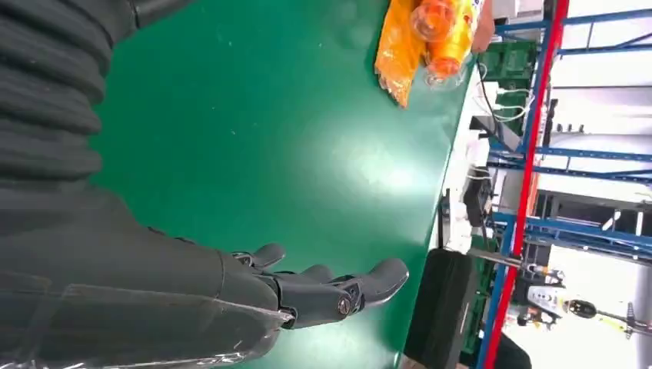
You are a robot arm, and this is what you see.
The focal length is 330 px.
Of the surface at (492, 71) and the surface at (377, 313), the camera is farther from the surface at (492, 71).
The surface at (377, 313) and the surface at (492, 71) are 9 ft apart.
